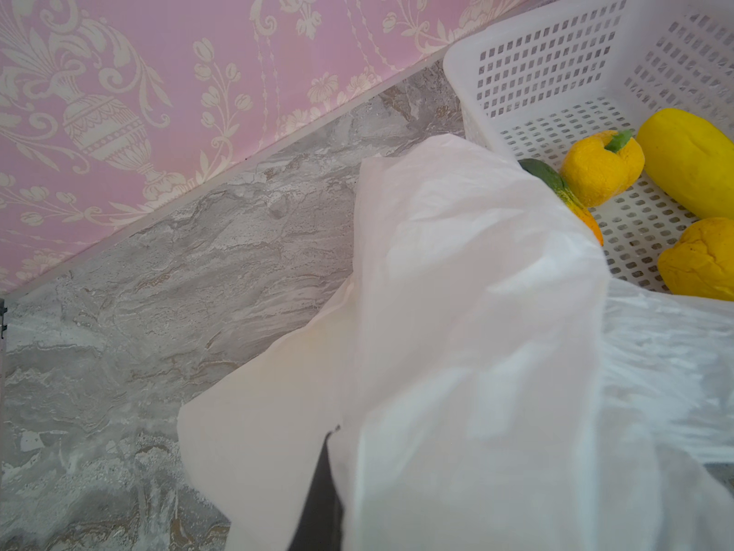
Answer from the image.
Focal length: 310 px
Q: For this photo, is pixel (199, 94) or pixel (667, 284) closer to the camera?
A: Pixel (667, 284)
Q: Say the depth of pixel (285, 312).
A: 360mm
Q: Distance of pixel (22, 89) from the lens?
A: 290mm
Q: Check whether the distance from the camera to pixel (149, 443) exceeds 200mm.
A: Yes
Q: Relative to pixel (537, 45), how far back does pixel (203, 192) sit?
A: 92mm
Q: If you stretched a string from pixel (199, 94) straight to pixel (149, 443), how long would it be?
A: 393mm
